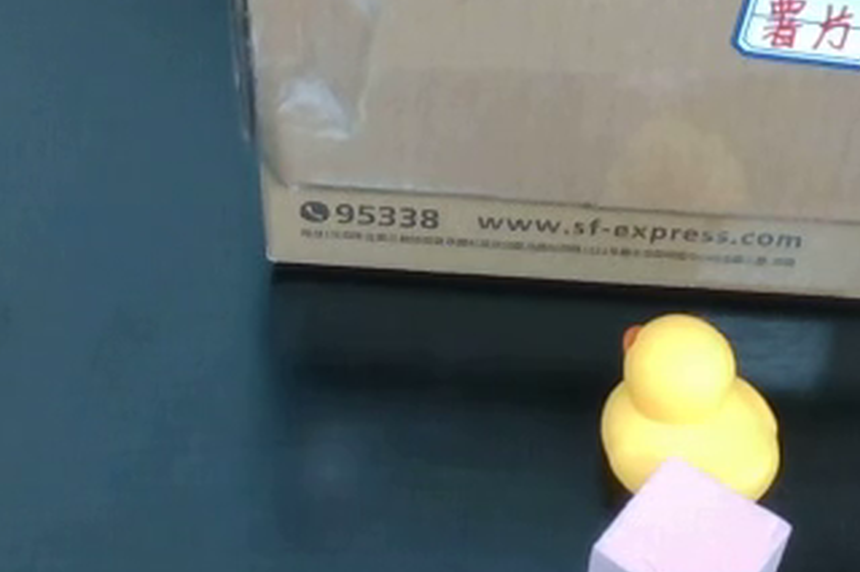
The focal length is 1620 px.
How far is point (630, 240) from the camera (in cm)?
48.3
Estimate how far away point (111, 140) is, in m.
0.53
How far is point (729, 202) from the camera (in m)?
0.47
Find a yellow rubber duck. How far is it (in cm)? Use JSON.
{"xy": [683, 404], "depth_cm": 43.7}
